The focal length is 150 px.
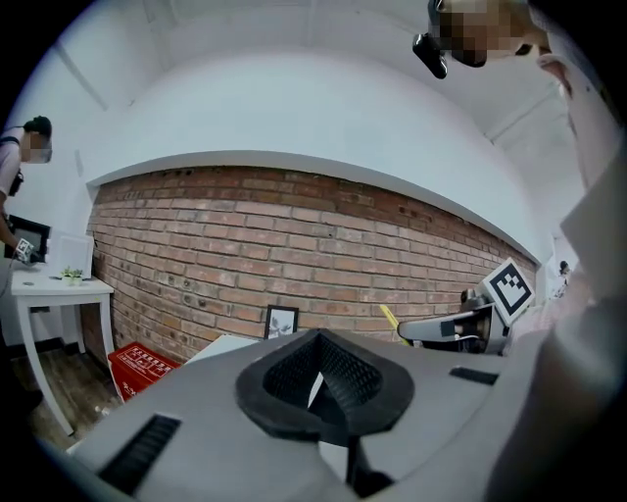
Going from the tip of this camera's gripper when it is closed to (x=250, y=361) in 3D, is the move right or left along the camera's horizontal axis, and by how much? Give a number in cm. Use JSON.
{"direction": "left", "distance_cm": 4.1}

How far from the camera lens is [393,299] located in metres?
0.57

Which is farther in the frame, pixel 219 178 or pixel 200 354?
pixel 219 178

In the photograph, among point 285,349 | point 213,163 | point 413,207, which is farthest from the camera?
point 413,207

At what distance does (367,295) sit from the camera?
1.837 ft

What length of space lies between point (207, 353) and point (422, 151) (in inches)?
46.73

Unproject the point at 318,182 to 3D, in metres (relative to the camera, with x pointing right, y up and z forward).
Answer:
(0.015, 0.303, 0.610)

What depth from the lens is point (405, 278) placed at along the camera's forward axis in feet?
1.93

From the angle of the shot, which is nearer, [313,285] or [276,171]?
[313,285]

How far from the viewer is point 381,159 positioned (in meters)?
0.51

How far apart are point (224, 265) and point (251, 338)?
0.981 feet

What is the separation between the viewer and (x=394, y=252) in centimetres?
60.2

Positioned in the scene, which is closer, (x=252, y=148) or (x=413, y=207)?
(x=252, y=148)

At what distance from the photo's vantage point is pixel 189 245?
0.51 meters

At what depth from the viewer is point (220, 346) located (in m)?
0.38

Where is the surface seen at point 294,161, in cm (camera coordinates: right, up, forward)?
(-8.0, 34.4, 50.5)

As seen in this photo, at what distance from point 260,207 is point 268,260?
221mm

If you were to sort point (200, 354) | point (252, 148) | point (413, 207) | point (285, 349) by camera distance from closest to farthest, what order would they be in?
point (285, 349), point (200, 354), point (252, 148), point (413, 207)

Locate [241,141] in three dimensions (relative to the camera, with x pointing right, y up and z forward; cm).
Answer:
(-28.2, 42.2, 45.2)

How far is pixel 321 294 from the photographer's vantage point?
542mm

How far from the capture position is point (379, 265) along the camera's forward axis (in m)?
0.58

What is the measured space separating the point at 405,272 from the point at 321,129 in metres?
0.70

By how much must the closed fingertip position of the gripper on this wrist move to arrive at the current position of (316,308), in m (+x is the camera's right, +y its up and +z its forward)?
(-0.002, -0.158, 0.422)

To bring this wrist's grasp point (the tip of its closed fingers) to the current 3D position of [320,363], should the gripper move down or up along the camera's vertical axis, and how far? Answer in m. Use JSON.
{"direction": "down", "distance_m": 0.032}

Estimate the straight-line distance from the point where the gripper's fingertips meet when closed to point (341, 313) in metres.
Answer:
0.47

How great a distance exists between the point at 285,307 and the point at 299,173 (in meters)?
0.56

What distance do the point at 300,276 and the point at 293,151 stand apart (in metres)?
0.46
